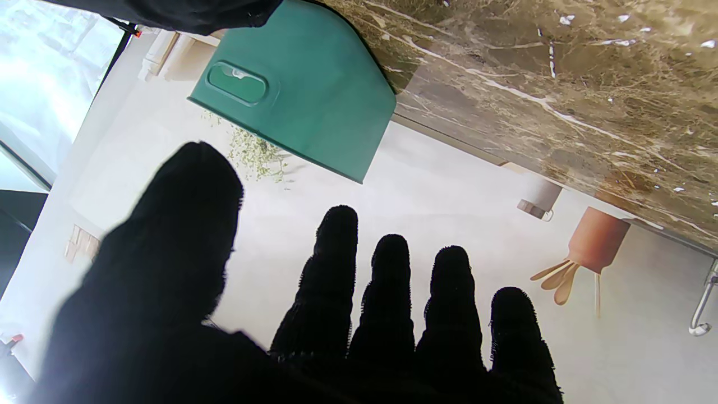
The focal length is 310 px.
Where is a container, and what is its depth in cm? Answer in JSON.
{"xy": [314, 95], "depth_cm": 31.1}
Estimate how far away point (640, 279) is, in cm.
49.8
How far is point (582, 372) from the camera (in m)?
0.50
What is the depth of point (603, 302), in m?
0.51
